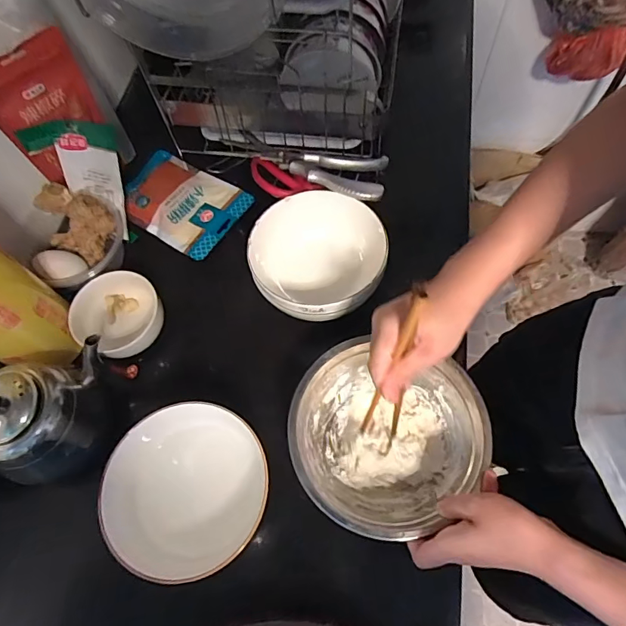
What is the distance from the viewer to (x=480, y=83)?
102.8cm

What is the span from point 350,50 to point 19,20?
356 millimetres

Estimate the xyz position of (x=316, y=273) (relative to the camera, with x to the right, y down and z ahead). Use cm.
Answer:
(0.4, -4.9, 55.9)

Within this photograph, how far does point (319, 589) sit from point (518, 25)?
108.2 centimetres

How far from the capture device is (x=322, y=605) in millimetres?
458

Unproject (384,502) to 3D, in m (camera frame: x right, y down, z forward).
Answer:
(0.075, 0.197, 0.469)

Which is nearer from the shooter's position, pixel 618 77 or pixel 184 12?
pixel 184 12

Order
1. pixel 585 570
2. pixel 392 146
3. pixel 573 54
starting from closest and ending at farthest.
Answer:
pixel 585 570 → pixel 392 146 → pixel 573 54

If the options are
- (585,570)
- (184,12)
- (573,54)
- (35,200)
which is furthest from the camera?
(573,54)

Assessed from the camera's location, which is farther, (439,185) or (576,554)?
(439,185)

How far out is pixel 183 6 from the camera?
0.41 metres

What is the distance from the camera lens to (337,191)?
529 mm

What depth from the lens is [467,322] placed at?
1.210 feet

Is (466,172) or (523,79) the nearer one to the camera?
(466,172)

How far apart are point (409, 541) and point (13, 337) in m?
0.44

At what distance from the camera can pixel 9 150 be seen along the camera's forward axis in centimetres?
53.3

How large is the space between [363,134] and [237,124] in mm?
173

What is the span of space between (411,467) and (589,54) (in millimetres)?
866

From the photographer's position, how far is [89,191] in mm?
595

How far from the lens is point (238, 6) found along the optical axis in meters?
0.41

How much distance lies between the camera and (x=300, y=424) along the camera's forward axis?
47.1cm

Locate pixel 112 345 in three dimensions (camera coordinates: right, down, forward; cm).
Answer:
(-25.0, 4.0, 56.1)

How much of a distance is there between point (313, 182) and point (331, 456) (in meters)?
0.32
